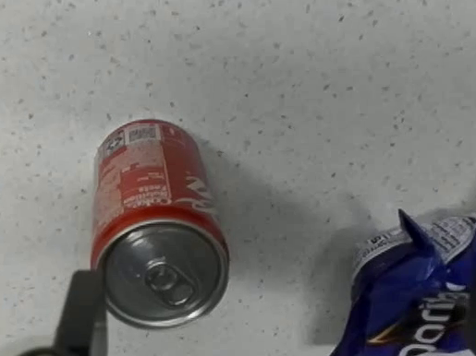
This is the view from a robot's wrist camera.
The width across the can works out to 5.1 cm.
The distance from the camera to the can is 26.3 cm.
